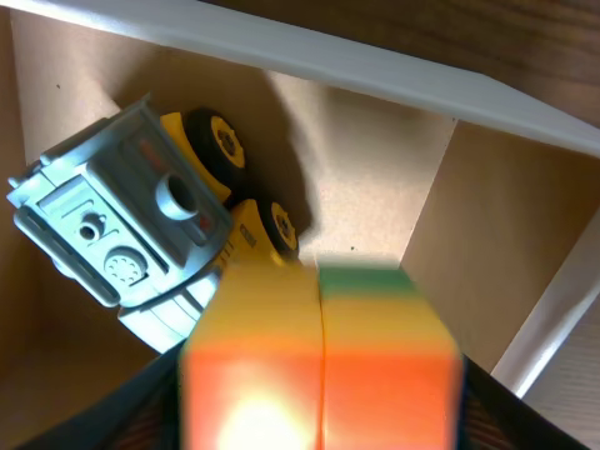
point (504, 143) vs point (340, 320) nearer camera ... Point (340, 320)
distance from camera to point (453, 180) ... 0.168 metres
point (190, 119) depth from viewpoint ... 0.155 metres
lens-to-point (154, 56) distance ... 0.161 metres
point (569, 110) → point (154, 56) length ... 0.175 metres
deeper object, point (569, 110) vs point (136, 351) ... Point (136, 351)
true distance point (453, 180) to point (136, 351) ... 0.193 metres
